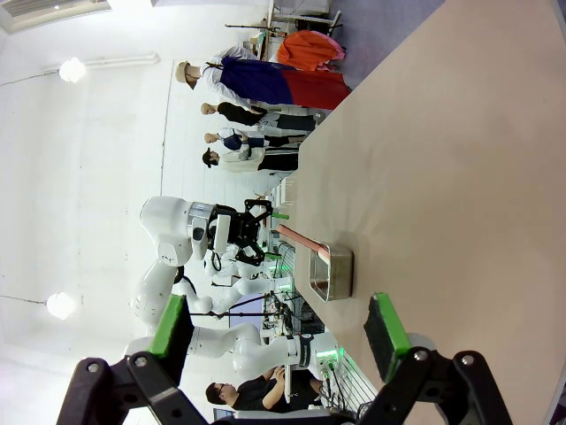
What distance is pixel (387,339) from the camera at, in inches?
4.2 in from the camera.
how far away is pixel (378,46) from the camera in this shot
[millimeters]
It's roughly 2366 mm from the lens.
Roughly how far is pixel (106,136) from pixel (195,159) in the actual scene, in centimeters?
Roughly 143.1 cm.
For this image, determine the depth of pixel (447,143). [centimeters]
35.8 cm.
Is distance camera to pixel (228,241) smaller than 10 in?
no
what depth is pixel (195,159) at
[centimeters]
It's about 451.4 cm away.
